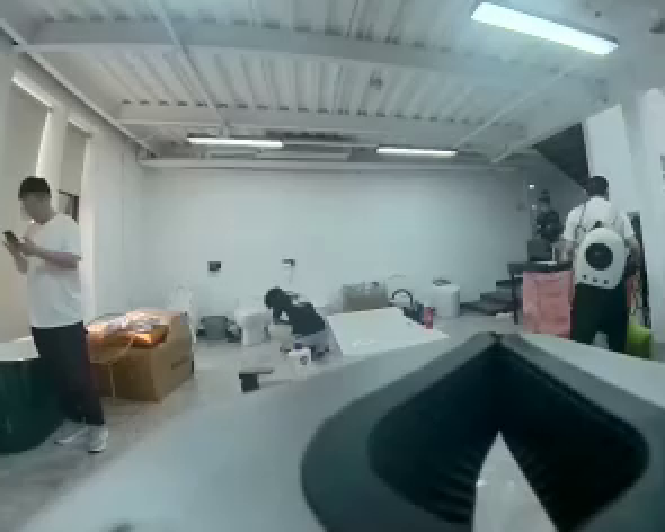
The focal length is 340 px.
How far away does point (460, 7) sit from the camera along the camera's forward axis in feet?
5.881

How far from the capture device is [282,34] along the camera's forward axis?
2347 millimetres

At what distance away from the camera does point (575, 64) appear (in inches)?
81.32

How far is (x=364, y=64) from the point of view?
2416 millimetres

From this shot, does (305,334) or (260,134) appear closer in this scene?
(305,334)

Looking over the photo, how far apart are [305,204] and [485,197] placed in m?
3.018

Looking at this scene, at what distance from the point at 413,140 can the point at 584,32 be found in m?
3.041

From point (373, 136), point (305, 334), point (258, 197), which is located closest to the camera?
point (305, 334)

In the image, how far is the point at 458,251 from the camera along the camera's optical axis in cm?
549.9

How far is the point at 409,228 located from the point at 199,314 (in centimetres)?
345.0

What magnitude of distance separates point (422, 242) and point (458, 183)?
1.188m

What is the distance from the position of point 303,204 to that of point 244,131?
4.449ft

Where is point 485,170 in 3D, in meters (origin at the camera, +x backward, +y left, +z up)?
(-5.408, -2.608, 1.630)

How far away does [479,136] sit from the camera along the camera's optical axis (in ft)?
14.009

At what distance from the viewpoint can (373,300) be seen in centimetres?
531.9

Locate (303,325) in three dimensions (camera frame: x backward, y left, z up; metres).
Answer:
(-4.018, 0.322, -0.642)

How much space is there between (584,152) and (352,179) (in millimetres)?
3653

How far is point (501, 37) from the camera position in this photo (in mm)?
2055

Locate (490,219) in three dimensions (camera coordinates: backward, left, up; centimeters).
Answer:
(-546.1, -266.1, 72.1)

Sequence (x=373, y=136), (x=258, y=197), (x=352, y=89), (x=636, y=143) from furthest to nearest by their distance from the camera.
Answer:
(x=258, y=197)
(x=373, y=136)
(x=352, y=89)
(x=636, y=143)

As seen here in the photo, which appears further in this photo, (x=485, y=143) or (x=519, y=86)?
(x=485, y=143)

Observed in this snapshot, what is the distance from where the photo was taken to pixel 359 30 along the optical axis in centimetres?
227.3

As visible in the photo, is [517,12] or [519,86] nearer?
[517,12]
